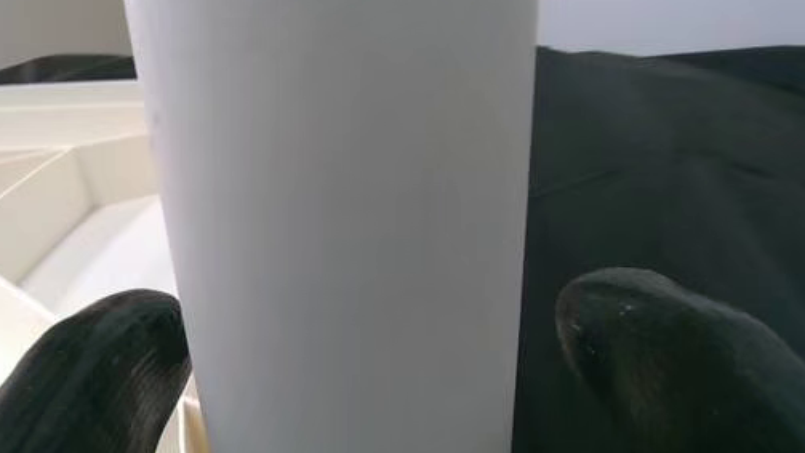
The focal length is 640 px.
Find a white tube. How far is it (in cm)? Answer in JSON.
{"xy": [332, 16], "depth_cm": 5.4}
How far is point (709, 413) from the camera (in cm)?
6.7
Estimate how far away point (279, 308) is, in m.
0.063
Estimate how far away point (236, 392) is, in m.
0.069
